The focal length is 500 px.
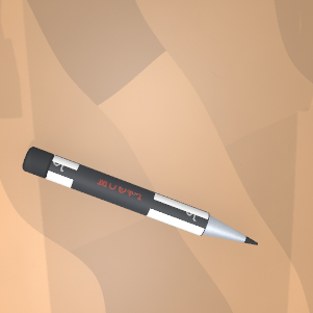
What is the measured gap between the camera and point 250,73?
0.697 ft

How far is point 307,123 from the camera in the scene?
0.711 feet

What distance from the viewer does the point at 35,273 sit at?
0.736ft

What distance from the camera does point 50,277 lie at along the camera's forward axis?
22.5 cm

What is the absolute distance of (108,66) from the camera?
0.690ft
